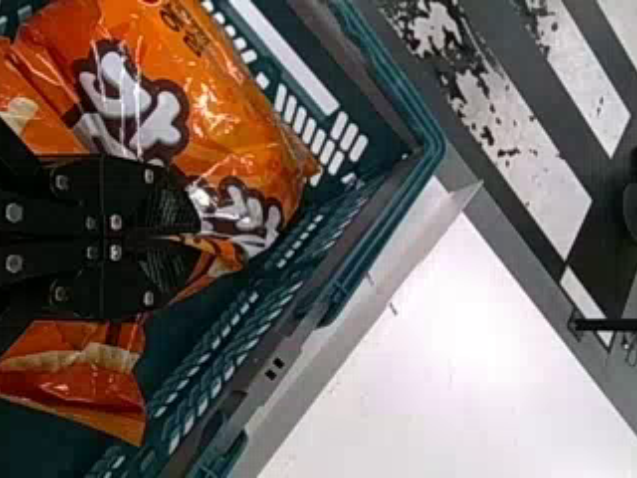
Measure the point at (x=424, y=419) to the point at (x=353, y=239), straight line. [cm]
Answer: 26.0 cm.
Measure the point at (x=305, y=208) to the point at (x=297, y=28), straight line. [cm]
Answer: 14.3 cm.
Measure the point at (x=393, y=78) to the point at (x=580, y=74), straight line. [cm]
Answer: 237.4 cm.
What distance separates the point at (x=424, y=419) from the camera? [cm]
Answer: 39.2 cm.
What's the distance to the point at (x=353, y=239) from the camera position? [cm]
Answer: 20.8 cm.
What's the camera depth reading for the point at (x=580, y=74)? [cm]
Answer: 207.9 cm.
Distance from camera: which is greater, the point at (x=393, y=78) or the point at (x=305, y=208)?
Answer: The point at (x=305, y=208).
